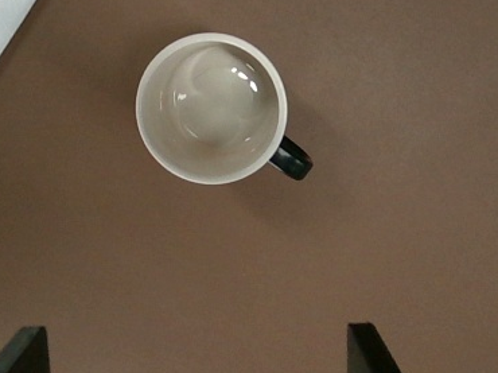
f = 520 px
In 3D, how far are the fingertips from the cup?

0.260 m

